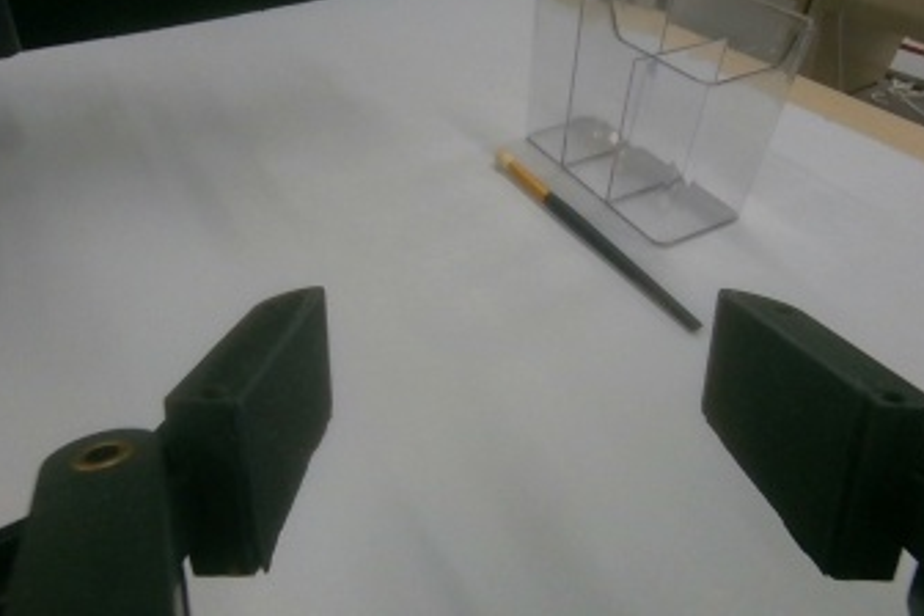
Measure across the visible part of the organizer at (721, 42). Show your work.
Physical size ≈ 12.9 cm
Edge pixels: (534, 51), (768, 141)
Apparent size = √((768 − 534)² + (141 − 51)²) = 251 px
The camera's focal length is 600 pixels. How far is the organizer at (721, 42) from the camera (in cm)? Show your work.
Distance = focal length × physical size / apparent size = 600 × 12.9 / 251 = 30.8 cm
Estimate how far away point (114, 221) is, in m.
0.306
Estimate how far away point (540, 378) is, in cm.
23.6
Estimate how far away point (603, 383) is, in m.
0.235
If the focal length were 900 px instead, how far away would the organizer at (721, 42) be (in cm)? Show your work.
Distance = focal length × physical size / apparent size = 900 × 12.9 / 251 = 46.3 cm
